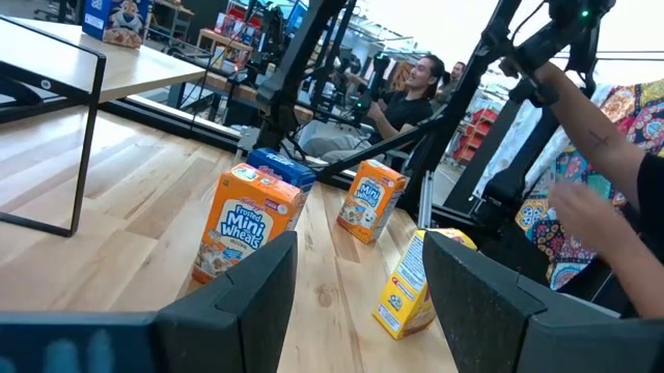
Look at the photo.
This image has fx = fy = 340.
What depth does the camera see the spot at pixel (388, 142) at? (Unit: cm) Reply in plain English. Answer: That's 76.3 cm.
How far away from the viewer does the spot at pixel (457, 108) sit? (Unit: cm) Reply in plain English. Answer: Close to 74.6 cm.
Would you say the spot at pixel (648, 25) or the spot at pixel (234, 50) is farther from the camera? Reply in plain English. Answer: The spot at pixel (648, 25) is farther.
